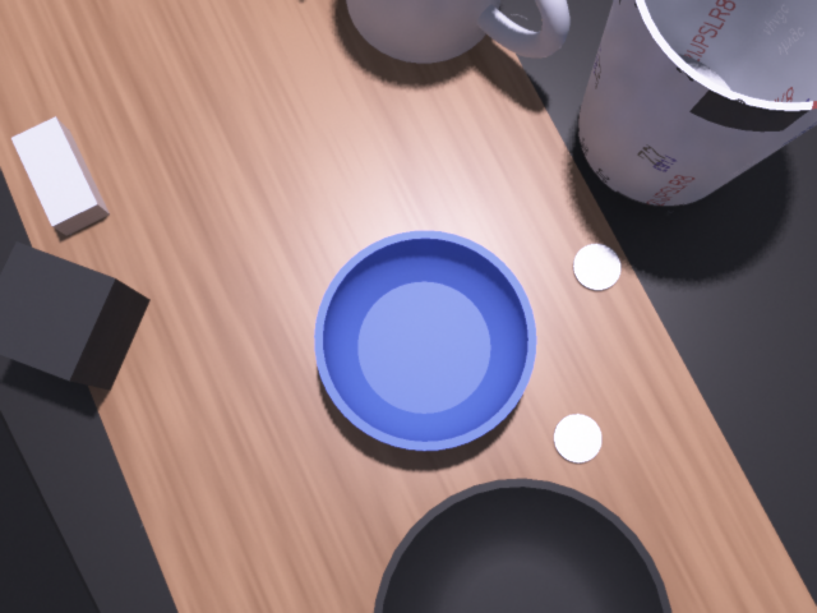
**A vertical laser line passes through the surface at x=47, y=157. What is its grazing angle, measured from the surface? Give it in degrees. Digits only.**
90

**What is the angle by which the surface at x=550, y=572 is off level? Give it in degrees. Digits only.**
0

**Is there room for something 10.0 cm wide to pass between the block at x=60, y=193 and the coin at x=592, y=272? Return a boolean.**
True

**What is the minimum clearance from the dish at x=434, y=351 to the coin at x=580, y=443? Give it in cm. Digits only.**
2.5

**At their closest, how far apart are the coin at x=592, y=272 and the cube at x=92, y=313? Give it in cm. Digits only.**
17.3

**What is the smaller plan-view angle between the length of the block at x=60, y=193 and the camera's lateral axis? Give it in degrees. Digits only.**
62

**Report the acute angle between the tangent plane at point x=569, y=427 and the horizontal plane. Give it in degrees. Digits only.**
0

